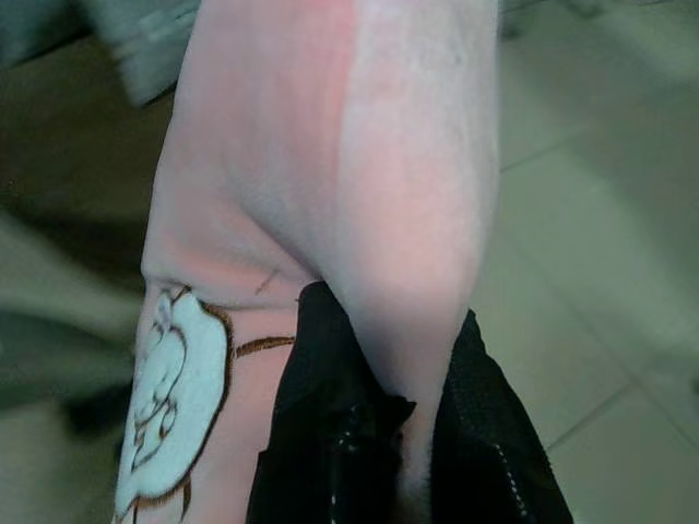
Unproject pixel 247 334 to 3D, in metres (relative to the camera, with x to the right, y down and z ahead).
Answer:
(-0.025, 0.019, 0.111)

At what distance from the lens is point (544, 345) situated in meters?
0.851

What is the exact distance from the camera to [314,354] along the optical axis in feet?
0.201

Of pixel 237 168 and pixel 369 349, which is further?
pixel 237 168

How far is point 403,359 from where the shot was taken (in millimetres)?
60

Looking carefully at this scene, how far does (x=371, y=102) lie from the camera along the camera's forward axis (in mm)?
63

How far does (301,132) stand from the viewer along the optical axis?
7.1 centimetres

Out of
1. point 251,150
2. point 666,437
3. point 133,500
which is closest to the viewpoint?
point 251,150

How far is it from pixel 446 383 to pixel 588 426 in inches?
35.14

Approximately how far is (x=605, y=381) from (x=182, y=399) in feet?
2.975

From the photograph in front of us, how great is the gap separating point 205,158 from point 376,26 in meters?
0.068

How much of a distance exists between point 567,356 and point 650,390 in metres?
0.162

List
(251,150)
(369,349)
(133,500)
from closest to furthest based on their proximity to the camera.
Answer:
(369,349) → (251,150) → (133,500)

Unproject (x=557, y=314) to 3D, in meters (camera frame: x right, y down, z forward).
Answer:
(0.421, 0.110, 0.881)

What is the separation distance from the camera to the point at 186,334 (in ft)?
0.430

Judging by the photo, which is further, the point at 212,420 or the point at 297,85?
the point at 212,420

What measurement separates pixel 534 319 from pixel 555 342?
56 mm

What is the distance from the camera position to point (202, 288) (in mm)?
129

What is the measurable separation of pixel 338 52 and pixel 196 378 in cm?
9.2

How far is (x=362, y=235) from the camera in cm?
6.2

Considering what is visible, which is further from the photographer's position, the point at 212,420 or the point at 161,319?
the point at 161,319

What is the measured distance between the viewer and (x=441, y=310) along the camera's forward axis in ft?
0.198

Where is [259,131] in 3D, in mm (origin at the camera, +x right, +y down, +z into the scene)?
(-17, -25, 86)
